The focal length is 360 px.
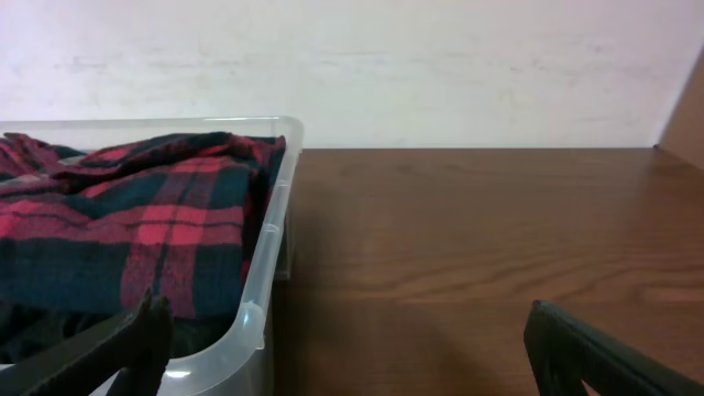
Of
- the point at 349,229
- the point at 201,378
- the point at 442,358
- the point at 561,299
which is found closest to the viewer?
the point at 201,378

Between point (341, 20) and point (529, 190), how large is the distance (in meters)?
0.357

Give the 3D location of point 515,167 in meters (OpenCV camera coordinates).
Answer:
(0.259, -0.045, 0.552)

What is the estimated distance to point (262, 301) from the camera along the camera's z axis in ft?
0.503

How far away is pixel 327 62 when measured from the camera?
0.534 m

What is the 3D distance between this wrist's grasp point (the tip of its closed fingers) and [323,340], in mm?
210

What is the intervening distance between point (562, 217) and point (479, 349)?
0.799ft

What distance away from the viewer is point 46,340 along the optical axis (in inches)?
6.03

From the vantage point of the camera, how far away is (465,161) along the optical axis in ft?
1.879

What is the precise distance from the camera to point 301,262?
1.207ft

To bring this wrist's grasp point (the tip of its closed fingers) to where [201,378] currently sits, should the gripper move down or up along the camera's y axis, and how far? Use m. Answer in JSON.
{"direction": "down", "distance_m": 0.029}

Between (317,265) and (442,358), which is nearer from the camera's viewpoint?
(442,358)

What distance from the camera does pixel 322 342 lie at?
11.23 inches

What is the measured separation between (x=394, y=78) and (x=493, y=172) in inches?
8.21

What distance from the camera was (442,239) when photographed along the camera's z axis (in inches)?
15.73

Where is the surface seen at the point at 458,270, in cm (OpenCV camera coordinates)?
(10.9, 7.4, 35.7)

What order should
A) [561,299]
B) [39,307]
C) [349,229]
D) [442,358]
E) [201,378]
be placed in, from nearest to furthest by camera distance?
[201,378] → [39,307] → [442,358] → [561,299] → [349,229]

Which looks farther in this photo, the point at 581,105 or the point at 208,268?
the point at 581,105

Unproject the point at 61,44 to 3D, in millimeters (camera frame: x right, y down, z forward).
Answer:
(-428, -226, 526)

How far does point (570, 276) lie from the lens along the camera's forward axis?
0.347m

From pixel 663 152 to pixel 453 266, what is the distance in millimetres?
509

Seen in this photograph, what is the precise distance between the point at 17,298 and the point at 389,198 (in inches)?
15.07

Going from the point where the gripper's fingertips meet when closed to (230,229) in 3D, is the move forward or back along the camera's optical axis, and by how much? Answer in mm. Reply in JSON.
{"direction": "forward", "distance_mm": 71}

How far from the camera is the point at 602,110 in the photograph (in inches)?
22.89

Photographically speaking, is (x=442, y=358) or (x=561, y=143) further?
(x=561, y=143)

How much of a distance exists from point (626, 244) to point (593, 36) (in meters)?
0.328

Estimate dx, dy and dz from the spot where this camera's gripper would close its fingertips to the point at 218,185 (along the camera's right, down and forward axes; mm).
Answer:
(-72, -41, 104)
